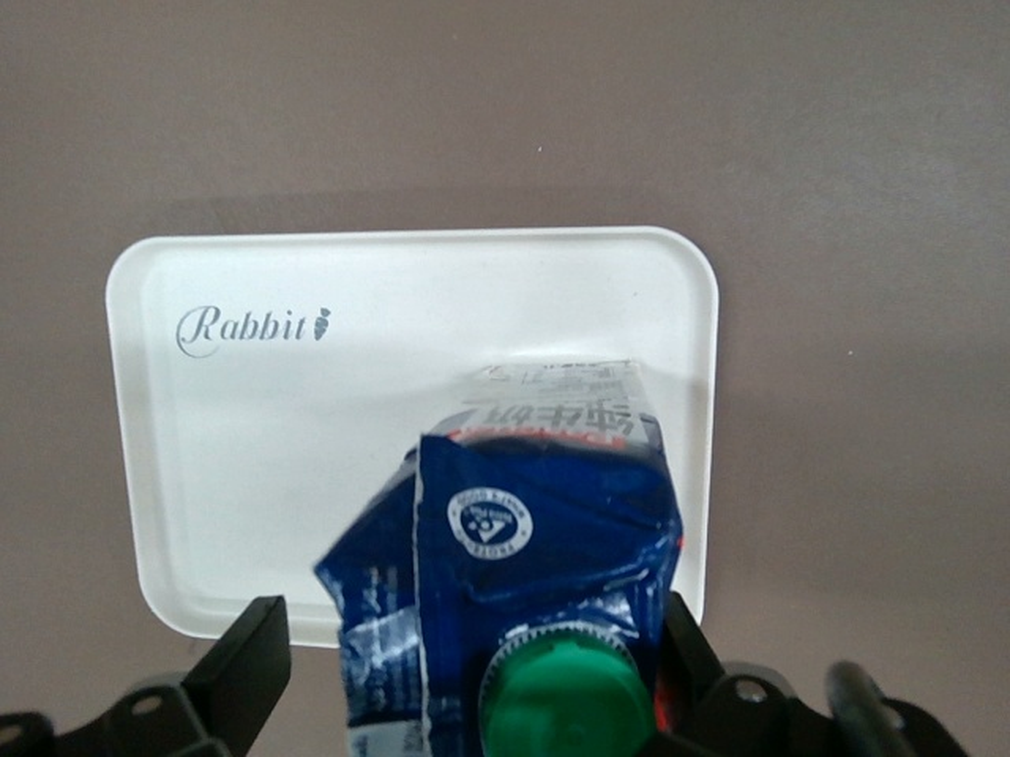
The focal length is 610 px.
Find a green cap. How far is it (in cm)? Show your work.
Pixel: (559, 697)
Endpoints: (482, 693), (647, 693)
Apparent span = 647 - 482 = 165 px
True span ~ 3.0 cm
Distance = focal length * true span / apparent span = 610 * 3.0 / 165 = 11.1 cm
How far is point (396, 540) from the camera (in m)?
0.122
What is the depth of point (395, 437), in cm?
31.6
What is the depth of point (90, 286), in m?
0.329
